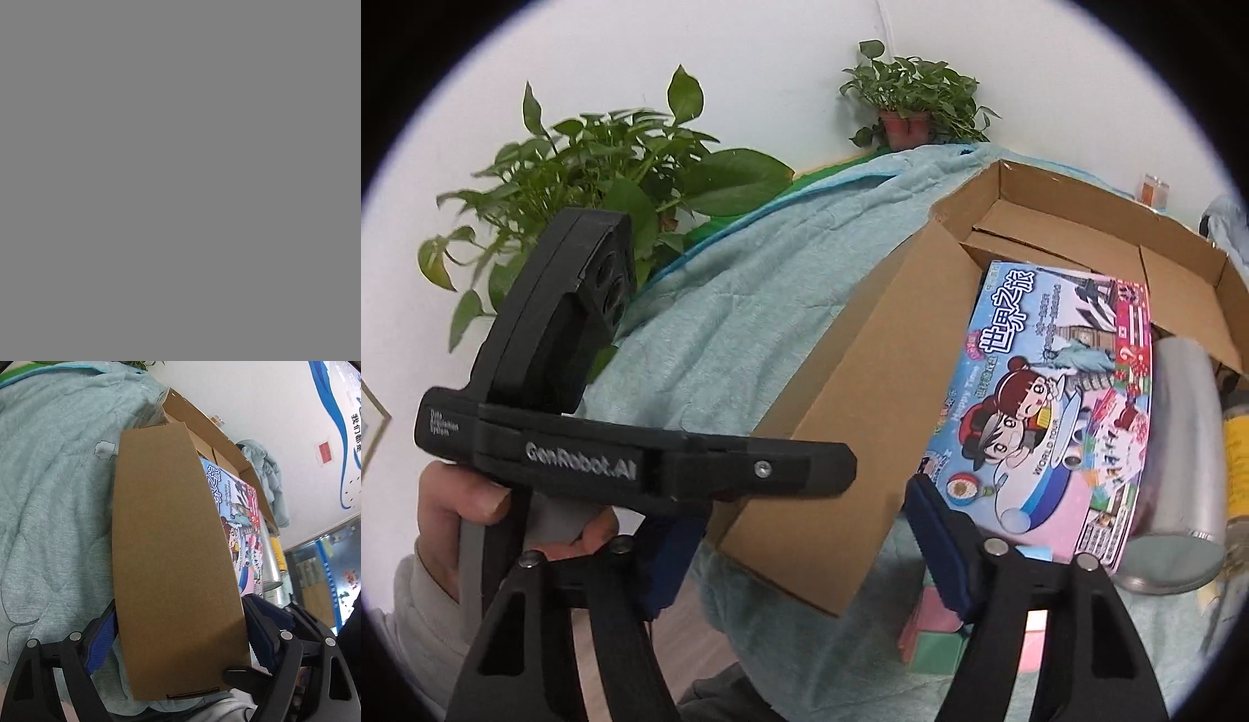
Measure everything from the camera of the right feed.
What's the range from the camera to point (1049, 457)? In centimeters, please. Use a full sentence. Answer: From the viewpoint of this photo, point (1049, 457) is 11.4 centimeters away.
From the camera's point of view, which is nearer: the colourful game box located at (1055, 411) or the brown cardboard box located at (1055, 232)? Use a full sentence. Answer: Checking the colourful game box located at (1055, 411) against the brown cardboard box located at (1055, 232), the one with less depth is the colourful game box.
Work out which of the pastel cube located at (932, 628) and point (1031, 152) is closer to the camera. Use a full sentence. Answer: Between the pastel cube located at (932, 628) and point (1031, 152), the one that comes first in depth is the pastel cube located at (932, 628).
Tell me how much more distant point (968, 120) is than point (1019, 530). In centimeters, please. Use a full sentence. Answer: Seen from the camera, point (968, 120) lies further off than point (1019, 530) by about 56.9 centimeters.
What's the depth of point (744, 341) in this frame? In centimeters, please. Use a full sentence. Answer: Point (744, 341) sits 25.1 centimeters from the camera.
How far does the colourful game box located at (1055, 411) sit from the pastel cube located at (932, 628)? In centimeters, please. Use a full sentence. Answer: Measured point to point, the pastel cube located at (932, 628) and the colourful game box located at (1055, 411) are 10.5 centimeters apart.
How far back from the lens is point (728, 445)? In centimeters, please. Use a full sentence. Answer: The z-distance from the camera to point (728, 445) is 8.3 centimeters.
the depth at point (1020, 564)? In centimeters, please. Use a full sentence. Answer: Point (1020, 564) lies at roughly 6.1 centimeters from the camera.
